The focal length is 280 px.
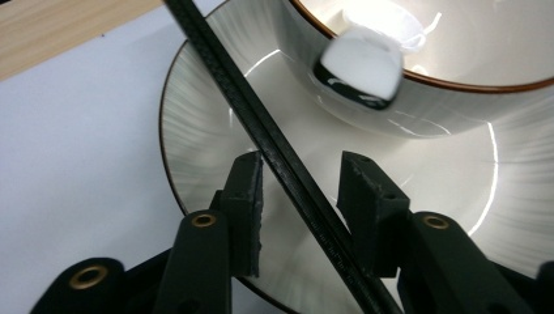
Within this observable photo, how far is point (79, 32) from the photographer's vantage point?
19.5cm

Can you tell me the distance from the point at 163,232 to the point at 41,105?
99mm

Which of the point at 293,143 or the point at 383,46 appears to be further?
the point at 293,143

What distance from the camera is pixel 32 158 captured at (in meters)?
0.14

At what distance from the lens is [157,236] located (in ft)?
0.41

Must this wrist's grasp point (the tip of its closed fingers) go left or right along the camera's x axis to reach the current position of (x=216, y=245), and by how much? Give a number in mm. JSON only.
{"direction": "left", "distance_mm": 22}

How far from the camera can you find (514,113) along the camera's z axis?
0.465 feet

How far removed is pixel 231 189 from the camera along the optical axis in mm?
76

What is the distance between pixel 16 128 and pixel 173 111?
3.67 inches

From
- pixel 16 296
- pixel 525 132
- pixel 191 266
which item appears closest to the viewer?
pixel 191 266

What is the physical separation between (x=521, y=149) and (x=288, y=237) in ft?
0.39

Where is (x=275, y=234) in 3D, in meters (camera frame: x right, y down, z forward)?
(-0.001, 0.033, 0.122)

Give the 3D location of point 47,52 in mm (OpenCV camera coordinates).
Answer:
(-152, -69, 186)

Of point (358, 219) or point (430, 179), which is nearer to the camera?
point (358, 219)

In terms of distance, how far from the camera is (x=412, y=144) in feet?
0.48

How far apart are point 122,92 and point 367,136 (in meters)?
0.14

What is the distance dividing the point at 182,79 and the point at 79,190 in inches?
2.84

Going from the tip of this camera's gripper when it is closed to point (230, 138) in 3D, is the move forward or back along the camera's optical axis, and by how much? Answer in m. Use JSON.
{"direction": "forward", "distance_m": 0.025}

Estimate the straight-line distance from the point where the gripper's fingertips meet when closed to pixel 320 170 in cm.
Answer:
2.7

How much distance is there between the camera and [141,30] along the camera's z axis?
173 millimetres

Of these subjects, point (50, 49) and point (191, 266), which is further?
point (50, 49)

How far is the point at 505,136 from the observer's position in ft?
0.46

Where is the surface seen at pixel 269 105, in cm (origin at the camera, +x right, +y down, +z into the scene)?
(-0.4, -2.8, 15.2)

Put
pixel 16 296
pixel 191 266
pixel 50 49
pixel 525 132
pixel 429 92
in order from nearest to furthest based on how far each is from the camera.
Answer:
pixel 191 266 < pixel 429 92 < pixel 16 296 < pixel 525 132 < pixel 50 49

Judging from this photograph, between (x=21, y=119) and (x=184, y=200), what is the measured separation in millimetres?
115

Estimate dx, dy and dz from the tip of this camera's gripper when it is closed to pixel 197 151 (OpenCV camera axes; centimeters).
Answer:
(-4.4, -1.0, 0.9)

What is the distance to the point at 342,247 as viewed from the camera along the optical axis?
0.08 meters
